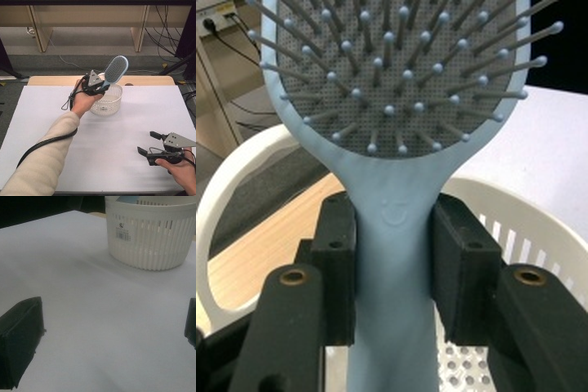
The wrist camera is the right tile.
- The spot at 441,45 or the spot at 556,201, farther from camera?
- The spot at 556,201.
- Tell me how far it is between the spot at 441,45 and the spot at 556,201.
- Around 25.8 centimetres.
- How much depth separates the spot at 301,164 from the spot at 237,100?
- Around 40.1 centimetres.
- If you stretched a string from the brush handle at 394,270 straight to the spot at 448,85, how long would it be?
- Around 4.9 centimetres.
- Depth reading at the brush handle at 394,270?
- Around 9.4 centimetres.
- So how far is the spot at 301,164 from the spot at 237,100?
- Around 75.7 centimetres.
- What is the distance between the camera and the spot at 410,335?
- Around 9.5 centimetres.
